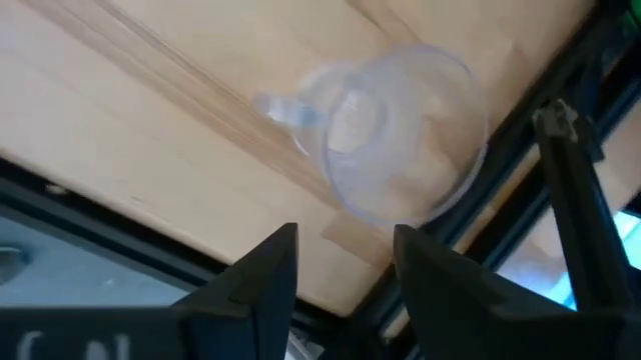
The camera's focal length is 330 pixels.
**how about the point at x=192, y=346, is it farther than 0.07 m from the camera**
Nope.

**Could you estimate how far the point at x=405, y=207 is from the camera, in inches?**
9.1 in.

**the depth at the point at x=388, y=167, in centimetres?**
21.8 cm.

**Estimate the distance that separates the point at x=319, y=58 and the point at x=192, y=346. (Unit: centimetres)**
17.5 cm.

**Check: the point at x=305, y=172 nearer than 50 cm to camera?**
Yep.

